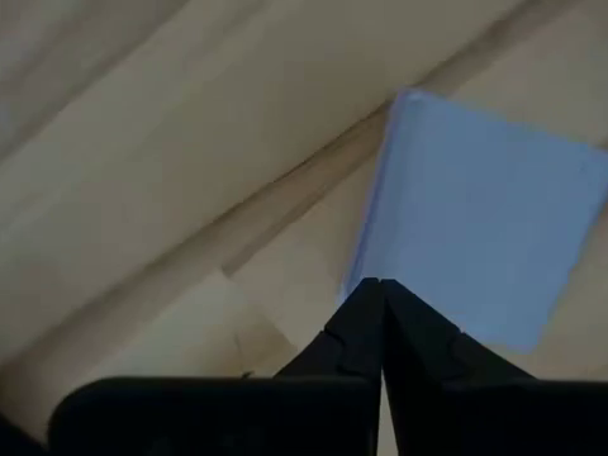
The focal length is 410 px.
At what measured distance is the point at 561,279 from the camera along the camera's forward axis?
0.137m

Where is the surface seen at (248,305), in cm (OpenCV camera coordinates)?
(-1.8, 2.7, 14.3)

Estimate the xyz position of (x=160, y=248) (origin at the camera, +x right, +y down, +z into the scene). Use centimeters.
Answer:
(-4.6, 0.7, 13.8)

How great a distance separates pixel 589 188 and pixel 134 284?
15.6 centimetres

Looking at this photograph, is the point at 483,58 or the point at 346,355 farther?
the point at 483,58

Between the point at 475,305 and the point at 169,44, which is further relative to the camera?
the point at 475,305

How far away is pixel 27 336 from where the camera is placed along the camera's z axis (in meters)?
0.148

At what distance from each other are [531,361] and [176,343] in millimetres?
132

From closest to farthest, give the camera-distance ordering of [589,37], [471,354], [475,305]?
[471,354]
[589,37]
[475,305]

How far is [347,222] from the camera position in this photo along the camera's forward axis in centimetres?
13.4

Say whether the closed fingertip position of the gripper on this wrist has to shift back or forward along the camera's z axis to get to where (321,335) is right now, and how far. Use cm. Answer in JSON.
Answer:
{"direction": "back", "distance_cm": 3.5}

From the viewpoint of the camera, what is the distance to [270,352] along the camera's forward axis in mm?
149

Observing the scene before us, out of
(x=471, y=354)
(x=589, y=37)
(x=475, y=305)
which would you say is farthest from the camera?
(x=475, y=305)

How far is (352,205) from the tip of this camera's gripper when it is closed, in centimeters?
3.8

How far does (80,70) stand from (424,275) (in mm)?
123

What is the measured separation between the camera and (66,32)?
0.121 metres

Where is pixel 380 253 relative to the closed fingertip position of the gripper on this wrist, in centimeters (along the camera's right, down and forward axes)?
(0.4, -1.2, 2.9)

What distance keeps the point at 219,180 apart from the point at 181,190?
0.49 inches

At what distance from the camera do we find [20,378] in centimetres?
15.3

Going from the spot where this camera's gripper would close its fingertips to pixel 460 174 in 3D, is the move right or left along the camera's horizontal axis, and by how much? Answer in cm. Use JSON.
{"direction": "right", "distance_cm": 2.9}

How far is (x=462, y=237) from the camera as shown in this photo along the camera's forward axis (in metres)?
0.134

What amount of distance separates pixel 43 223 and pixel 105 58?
0.055m

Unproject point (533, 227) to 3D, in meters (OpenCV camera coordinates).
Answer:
(0.078, 0.000, 0.132)

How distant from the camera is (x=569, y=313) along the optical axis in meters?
0.142

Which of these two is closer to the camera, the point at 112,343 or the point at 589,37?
the point at 589,37

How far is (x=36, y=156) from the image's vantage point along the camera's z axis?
13.1 cm
